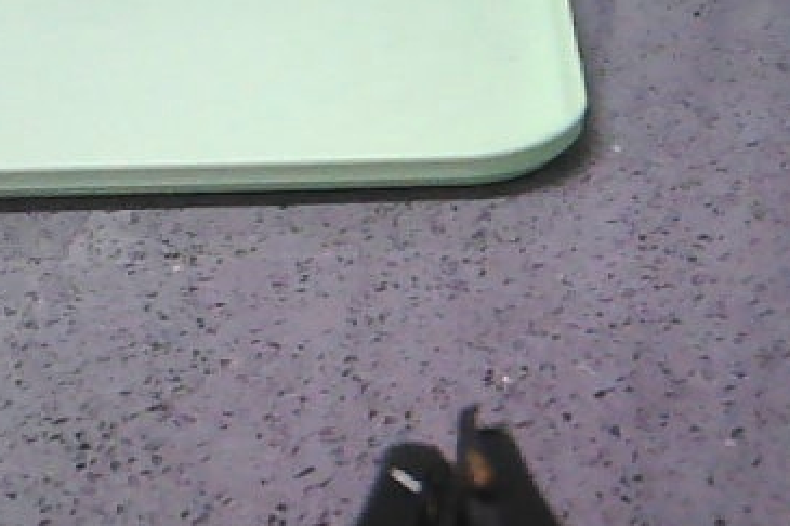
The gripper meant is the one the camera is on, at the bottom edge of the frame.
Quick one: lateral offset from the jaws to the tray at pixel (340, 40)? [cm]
left: 3.8

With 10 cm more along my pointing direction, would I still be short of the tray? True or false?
true

